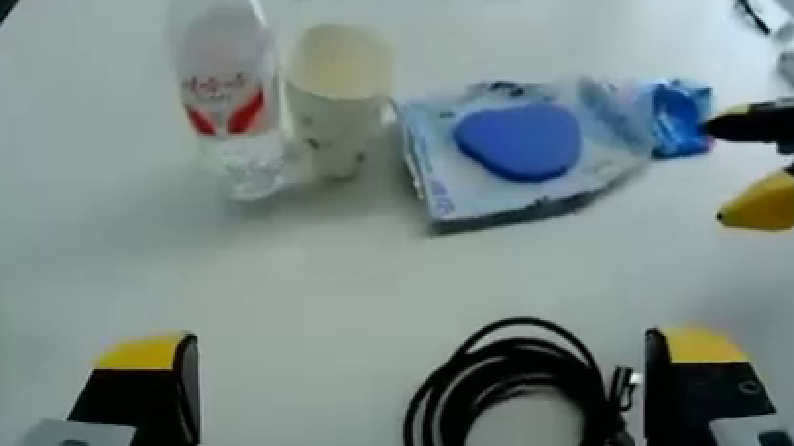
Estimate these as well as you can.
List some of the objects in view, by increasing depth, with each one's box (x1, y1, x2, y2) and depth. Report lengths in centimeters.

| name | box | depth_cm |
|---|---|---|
| paper cup | [285, 24, 393, 179] | 24.6 |
| blue wet wipes pack | [395, 77, 654, 232] | 29.7 |

